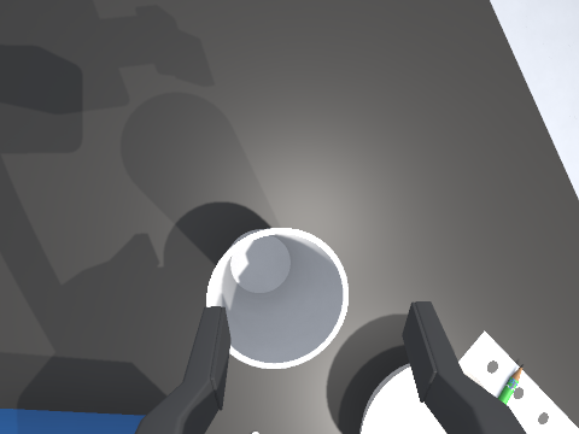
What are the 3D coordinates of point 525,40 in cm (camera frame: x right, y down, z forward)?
(70.2, -52.5, 111.0)

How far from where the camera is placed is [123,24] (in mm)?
262

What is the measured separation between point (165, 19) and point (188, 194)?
0.120 metres

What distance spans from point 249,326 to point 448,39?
26.7cm

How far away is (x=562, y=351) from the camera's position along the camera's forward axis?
343mm

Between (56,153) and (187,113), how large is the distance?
0.089m

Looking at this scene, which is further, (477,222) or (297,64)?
(477,222)

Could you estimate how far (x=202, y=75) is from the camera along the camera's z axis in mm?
272

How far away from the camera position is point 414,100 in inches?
11.85

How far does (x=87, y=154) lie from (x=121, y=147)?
0.071 ft

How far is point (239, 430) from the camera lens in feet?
0.969

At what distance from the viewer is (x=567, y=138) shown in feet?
3.804

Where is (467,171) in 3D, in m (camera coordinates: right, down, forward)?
(0.149, -0.038, 0.314)

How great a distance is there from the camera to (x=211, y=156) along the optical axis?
27.7cm

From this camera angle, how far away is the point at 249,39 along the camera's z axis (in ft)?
0.906

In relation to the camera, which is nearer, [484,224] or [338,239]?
[338,239]

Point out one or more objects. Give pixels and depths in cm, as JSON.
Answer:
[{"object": "bowl", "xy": [403, 405], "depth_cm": 31.4}, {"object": "pen", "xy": [510, 386], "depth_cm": 32.8}, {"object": "cup", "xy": [280, 297], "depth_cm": 27.1}]
